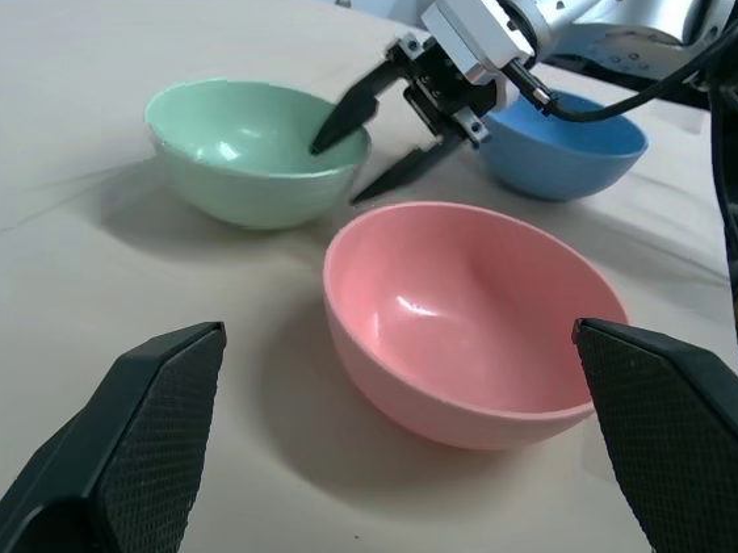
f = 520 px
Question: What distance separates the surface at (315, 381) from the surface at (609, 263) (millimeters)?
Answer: 235 millimeters

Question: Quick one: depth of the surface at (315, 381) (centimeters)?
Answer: 22.2 centimeters

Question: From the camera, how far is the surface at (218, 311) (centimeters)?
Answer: 24.6 centimeters

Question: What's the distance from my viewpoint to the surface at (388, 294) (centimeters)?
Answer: 26.5 centimeters

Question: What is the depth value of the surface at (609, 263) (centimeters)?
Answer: 35.5 centimeters

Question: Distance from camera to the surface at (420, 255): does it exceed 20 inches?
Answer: nope

